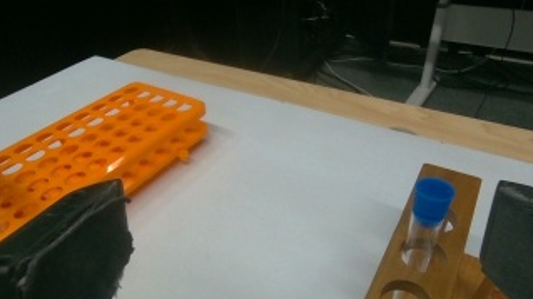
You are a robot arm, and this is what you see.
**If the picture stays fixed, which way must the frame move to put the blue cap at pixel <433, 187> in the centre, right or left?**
right

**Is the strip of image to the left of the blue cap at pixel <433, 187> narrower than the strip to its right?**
no

